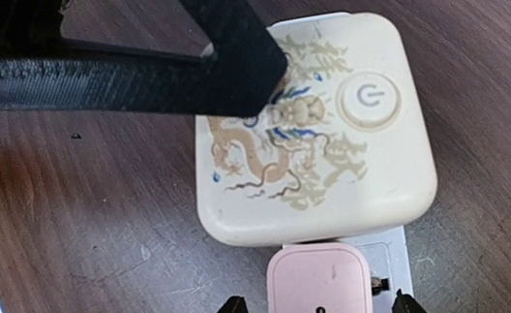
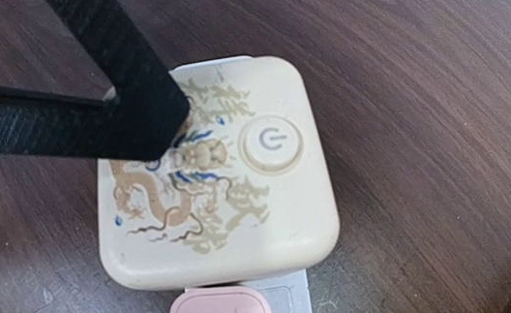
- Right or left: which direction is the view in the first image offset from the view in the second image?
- Left.
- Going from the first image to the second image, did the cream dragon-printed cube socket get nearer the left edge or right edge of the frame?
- Left edge.
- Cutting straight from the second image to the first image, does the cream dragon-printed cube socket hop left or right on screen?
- Right.
